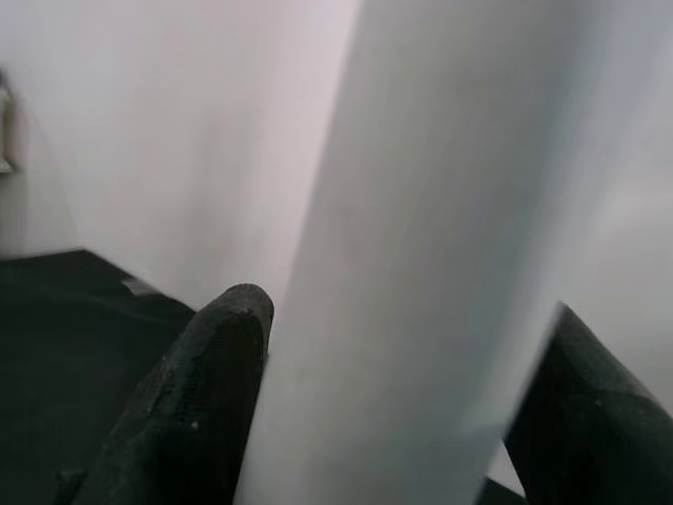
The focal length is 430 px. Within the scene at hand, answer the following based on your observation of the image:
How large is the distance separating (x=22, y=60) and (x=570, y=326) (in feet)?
3.332

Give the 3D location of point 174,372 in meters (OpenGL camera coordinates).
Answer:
(-0.024, -0.018, -0.065)

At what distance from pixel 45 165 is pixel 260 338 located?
0.922 metres

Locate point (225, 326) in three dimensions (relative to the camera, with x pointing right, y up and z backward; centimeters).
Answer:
(-1.9, -1.3, -7.4)

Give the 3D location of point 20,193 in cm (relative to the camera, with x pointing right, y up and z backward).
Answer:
(-60.9, 11.4, -84.9)

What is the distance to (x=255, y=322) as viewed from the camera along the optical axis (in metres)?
0.082

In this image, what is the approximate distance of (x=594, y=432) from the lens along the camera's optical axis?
62 millimetres

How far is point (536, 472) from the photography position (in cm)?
7.0

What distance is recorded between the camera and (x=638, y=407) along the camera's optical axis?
0.060 metres

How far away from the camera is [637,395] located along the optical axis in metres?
0.062

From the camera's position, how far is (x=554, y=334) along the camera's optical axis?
73 mm

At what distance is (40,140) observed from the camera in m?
0.814

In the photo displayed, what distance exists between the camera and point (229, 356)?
0.233 feet

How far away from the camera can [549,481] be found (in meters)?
0.068
